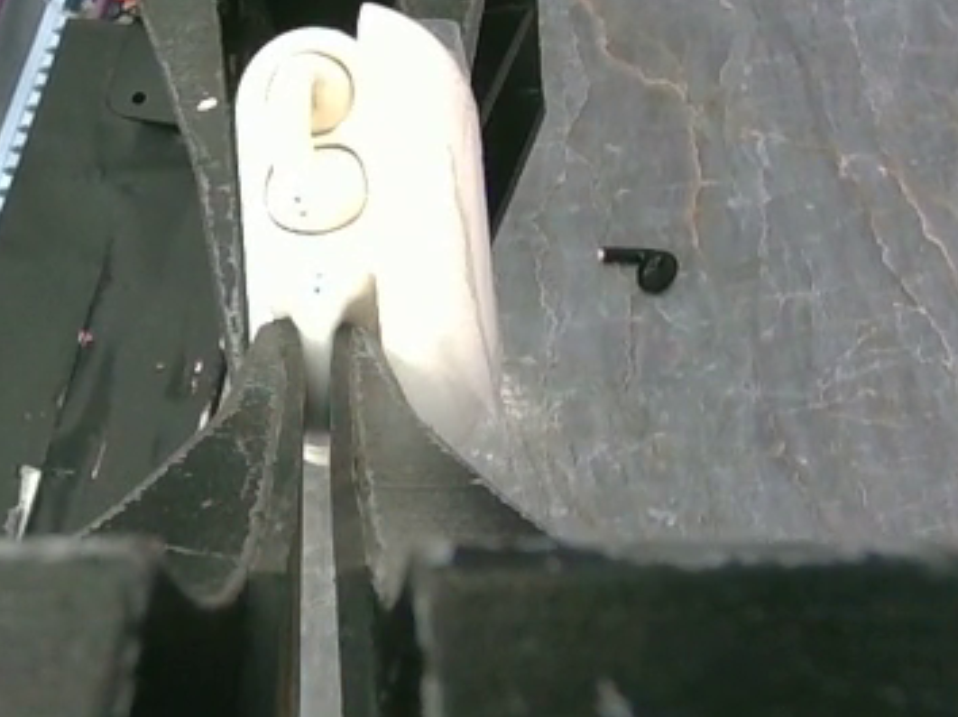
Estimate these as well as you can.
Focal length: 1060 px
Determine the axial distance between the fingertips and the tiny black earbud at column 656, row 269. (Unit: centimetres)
approximately 18.1 centimetres
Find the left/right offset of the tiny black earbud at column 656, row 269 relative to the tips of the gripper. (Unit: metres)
right 0.134 metres
